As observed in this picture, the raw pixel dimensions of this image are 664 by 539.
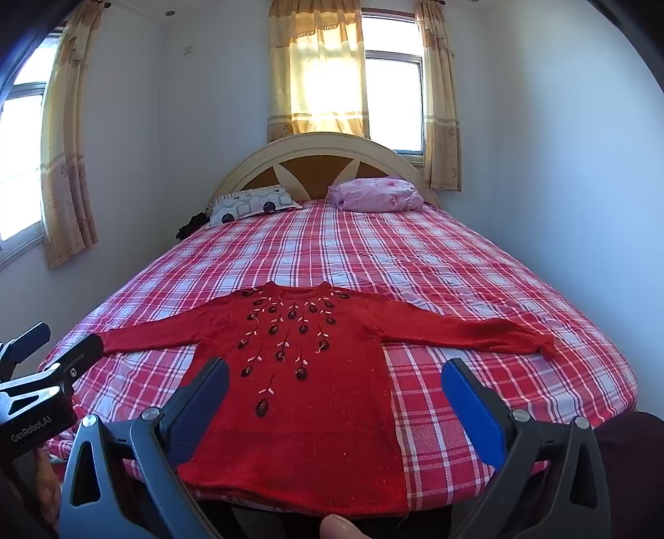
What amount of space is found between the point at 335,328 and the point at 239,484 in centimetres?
34.5

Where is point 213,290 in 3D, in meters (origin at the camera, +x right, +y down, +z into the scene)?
(-0.351, 0.014, 0.677)

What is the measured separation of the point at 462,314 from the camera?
1.773 feet

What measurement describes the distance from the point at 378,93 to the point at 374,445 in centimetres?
220.7

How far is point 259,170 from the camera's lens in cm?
180.4

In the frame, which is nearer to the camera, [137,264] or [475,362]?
[475,362]

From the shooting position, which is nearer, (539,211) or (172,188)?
(539,211)

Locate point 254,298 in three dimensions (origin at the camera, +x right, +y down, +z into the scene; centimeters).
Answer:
(-20.5, 3.2, 62.6)

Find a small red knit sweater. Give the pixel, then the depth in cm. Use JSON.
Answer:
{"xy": [332, 415], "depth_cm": 32.4}

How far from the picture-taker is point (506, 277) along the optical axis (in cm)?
70.0

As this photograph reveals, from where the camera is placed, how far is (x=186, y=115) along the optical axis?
5.140 ft

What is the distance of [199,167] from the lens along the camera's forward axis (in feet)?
5.894

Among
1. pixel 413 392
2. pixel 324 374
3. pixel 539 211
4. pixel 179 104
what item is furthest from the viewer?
pixel 179 104

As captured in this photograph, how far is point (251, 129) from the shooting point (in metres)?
1.694

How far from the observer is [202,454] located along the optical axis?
0.841ft

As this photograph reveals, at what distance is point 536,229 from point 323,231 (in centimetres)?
146.4

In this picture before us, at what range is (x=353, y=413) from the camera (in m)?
0.324

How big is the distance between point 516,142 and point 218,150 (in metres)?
2.393
